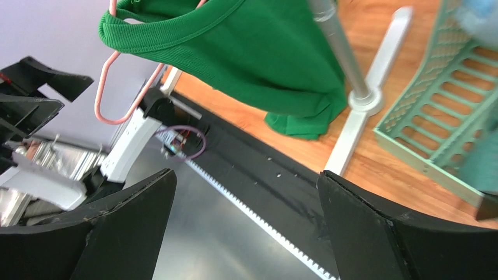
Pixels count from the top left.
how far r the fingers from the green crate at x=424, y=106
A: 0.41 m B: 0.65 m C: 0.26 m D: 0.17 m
A: 0.41 m
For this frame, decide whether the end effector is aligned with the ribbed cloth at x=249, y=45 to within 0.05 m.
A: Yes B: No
A: Yes
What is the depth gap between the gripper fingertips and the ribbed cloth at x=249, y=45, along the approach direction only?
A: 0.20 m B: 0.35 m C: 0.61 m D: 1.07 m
A: 0.20 m
